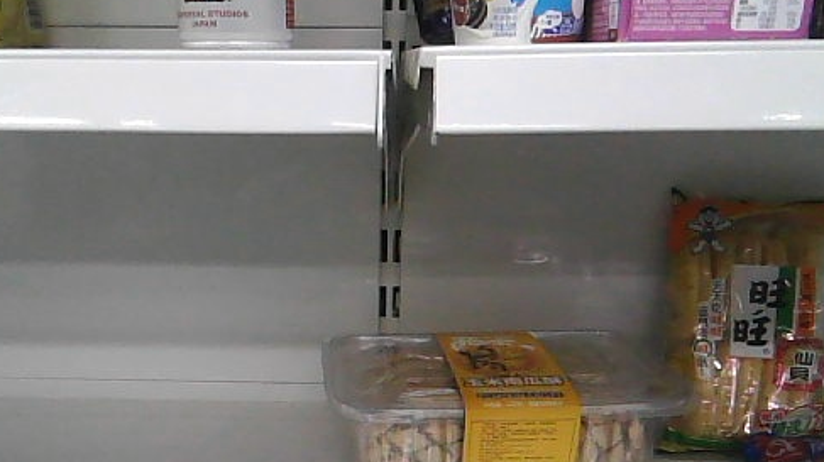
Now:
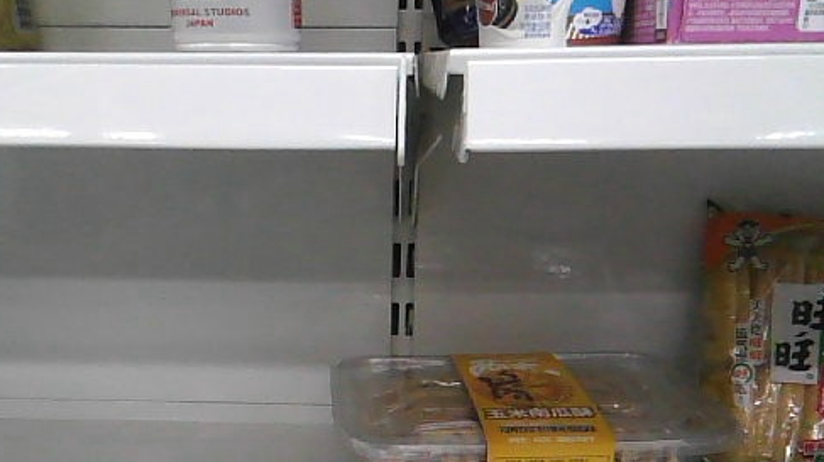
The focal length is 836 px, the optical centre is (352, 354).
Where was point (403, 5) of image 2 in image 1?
[388, 7]
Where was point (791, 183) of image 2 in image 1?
[749, 172]
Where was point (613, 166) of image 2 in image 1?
[585, 157]
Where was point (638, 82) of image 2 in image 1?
[582, 74]
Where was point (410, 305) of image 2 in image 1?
[397, 288]
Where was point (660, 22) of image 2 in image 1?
[612, 23]
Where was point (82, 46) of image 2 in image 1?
[88, 45]
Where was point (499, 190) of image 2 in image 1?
[480, 179]
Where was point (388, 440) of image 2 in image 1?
[375, 406]
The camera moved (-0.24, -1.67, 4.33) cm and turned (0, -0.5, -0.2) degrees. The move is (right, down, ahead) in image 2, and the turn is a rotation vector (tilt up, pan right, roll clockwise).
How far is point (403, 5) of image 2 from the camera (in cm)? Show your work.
Match in image 1: (388, 7)
Lens distortion: small
Without the rotation = (388, 7) rotated by (0, 0.5, 0.2) degrees = (397, 7)
Shift in x = 397 - 403 = -6 px, too small to triangulate
Depth ≈ 60.1 cm
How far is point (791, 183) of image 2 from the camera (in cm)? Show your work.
Match in image 1: (749, 172)
Lens distortion: small
Without the rotation = (749, 172) rotated by (0, 0.5, 0.2) degrees = (759, 173)
Shift in x = 759 - 791 = -32 px
Pixels from centre = 759 - 352 = 407 px
Depth = (focal length · move right - pixels from centre · move ahead) / shift = (836 · (-0.24) - 407 · 4.33) / (-32) = (-200.64 - 1762.31) / (-32) = -1962.95 / (-32) = 61.3 cm
